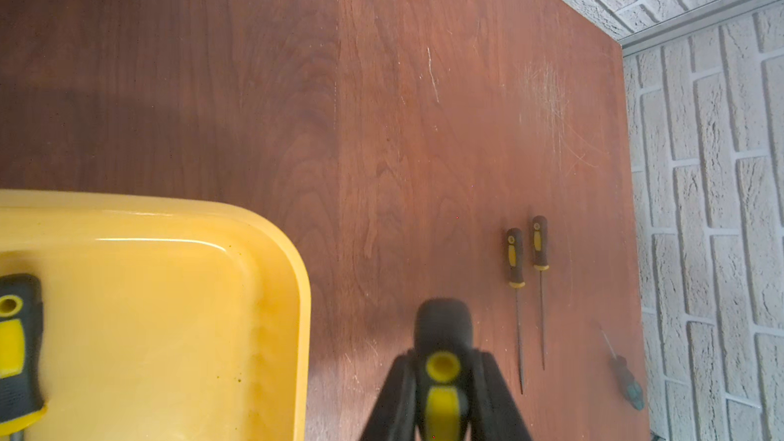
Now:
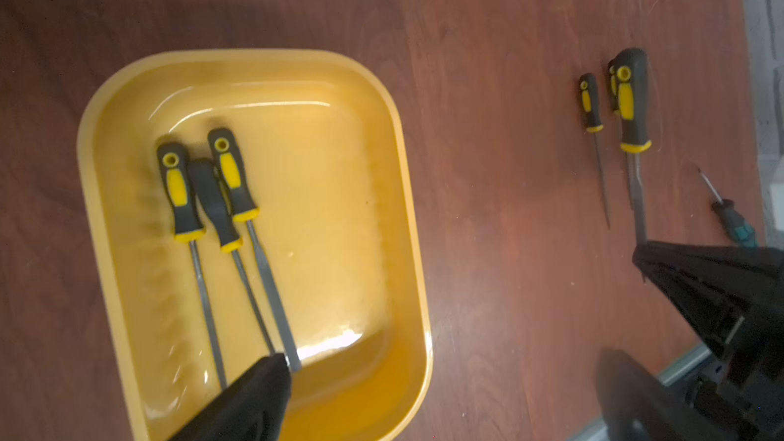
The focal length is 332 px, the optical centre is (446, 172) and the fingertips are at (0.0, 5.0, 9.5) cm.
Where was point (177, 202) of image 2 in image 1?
out of view
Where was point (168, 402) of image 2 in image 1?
out of view
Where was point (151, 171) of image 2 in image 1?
out of view
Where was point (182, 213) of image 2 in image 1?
out of view
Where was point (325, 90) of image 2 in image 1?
[216, 231]
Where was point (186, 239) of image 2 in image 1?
out of view
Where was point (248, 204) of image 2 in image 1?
[26, 403]
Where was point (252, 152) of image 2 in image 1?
[74, 308]
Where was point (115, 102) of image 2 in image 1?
out of view
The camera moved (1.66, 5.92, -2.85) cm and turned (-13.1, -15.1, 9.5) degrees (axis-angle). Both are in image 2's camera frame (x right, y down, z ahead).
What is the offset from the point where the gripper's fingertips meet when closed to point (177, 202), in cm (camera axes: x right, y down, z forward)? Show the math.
Same point in image 1: out of view, so can't triangulate
Depth by eye ~ 21.8 cm
Right of the camera ~ -17.7 cm
Down from the camera ~ 1.8 cm
From the fingertips = (right, down, depth) - fingertips = (-17.7, 1.8, 21.8) - (0.0, 5.0, 9.5) = (-17.7, -3.2, 12.3) cm
If I closed now, would that point be between the fingertips? no
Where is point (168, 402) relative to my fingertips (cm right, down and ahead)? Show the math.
Same point in image 1: out of view, so can't triangulate
Depth by eye ~ 19.6 cm
Right of the camera ~ -16.5 cm
Down from the camera ~ 12.7 cm
From the fingertips = (right, down, depth) - fingertips = (-16.5, 12.7, 19.6) - (0.0, 5.0, 9.5) = (-16.5, 7.7, 10.1) cm
If I closed now, would that point be between the fingertips? no
